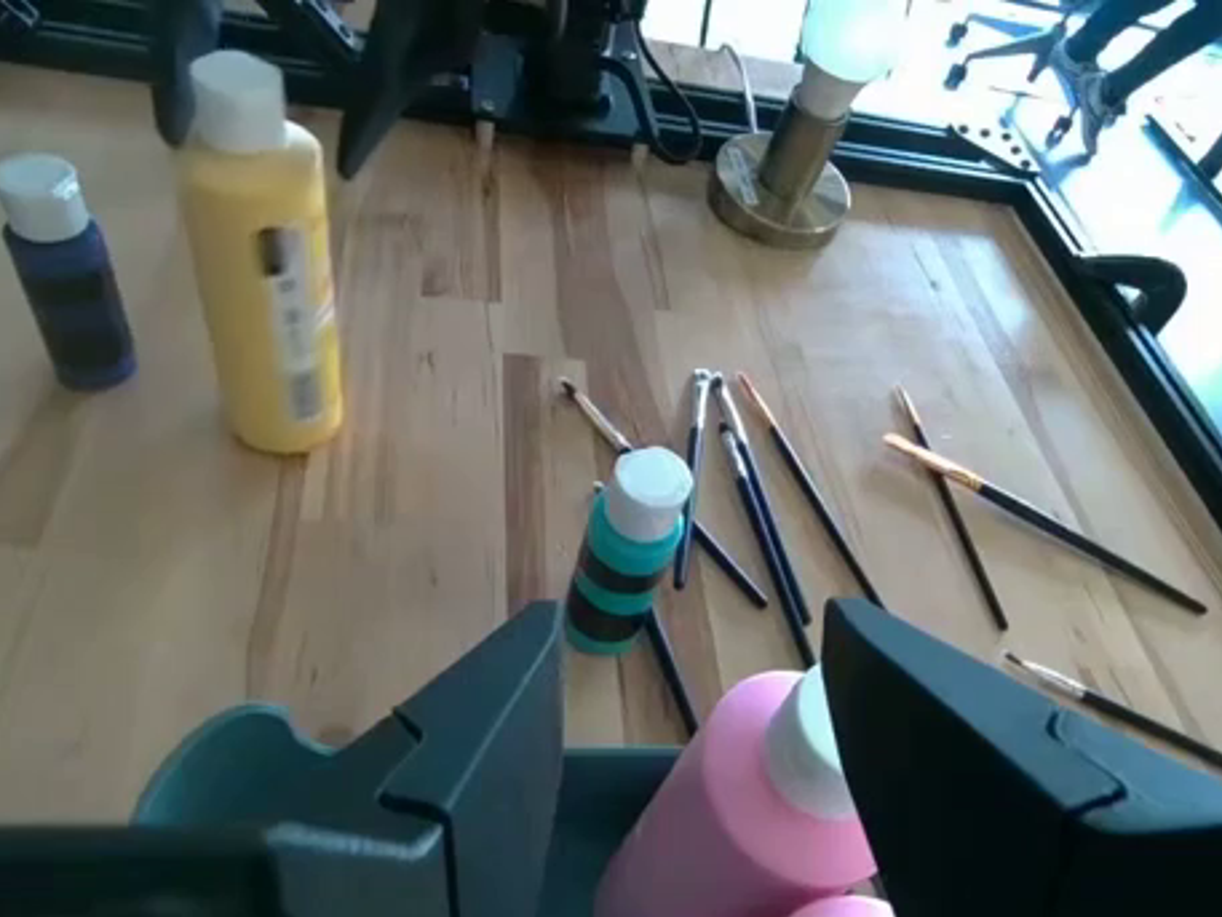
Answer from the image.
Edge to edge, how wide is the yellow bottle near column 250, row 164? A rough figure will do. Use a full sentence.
Measured across, the yellow bottle near column 250, row 164 comes to 47mm.
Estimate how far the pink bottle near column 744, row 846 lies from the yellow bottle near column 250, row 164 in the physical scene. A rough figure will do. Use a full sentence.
The distance from the yellow bottle near column 250, row 164 to the pink bottle near column 744, row 846 is 261mm.
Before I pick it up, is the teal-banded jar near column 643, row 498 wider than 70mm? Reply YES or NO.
NO
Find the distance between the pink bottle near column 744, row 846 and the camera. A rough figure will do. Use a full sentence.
The pink bottle near column 744, row 846 is at a depth of 180mm.
